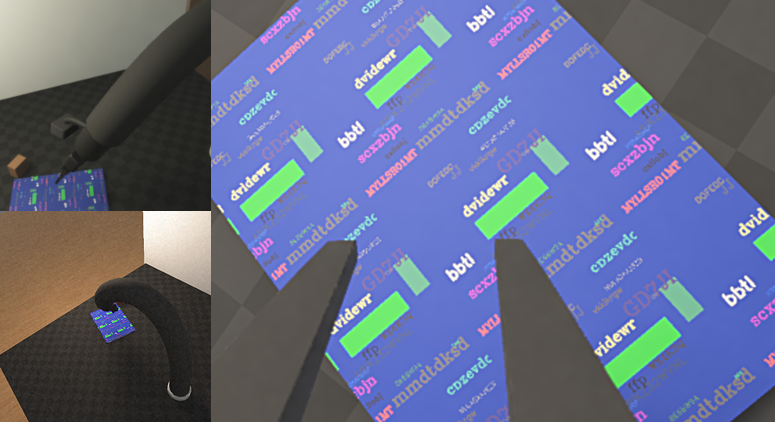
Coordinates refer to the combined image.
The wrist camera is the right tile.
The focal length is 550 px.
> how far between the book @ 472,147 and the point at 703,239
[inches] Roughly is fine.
about 4 in
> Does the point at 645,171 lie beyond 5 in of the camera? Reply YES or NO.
YES
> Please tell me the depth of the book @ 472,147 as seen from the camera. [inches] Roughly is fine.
about 9 in
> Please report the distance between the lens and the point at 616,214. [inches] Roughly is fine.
about 8 in
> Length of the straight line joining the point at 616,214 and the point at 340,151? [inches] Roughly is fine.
about 5 in
